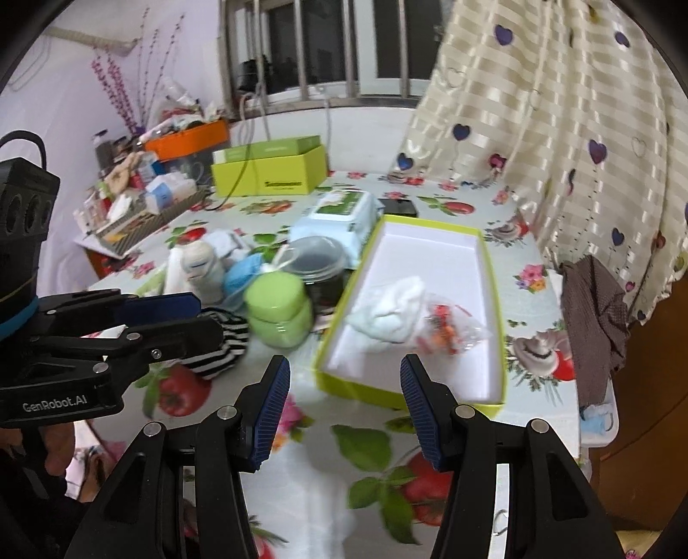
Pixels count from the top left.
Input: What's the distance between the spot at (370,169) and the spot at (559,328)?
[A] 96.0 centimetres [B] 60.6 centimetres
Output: B
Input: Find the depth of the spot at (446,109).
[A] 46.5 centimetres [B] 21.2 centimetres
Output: A
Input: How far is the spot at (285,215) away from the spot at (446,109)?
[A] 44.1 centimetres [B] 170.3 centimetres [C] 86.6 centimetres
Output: A
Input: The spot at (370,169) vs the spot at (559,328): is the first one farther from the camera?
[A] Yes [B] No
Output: A
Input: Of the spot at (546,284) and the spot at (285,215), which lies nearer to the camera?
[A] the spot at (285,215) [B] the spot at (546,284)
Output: B
